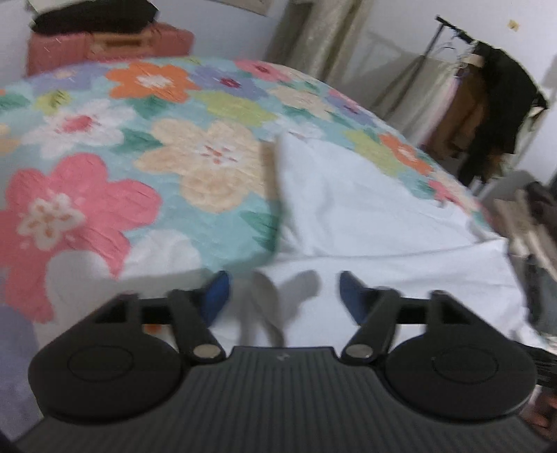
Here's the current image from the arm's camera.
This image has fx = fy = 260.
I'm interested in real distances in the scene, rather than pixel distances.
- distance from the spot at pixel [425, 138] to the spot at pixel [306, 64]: 627 mm
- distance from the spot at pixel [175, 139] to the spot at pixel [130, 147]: 51 mm
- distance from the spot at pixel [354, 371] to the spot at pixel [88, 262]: 160 mm
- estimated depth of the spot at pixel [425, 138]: 911 mm
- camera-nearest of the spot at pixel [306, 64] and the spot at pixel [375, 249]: The spot at pixel [375, 249]
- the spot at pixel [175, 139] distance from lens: 245 mm
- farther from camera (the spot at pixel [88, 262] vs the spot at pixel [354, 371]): The spot at pixel [88, 262]
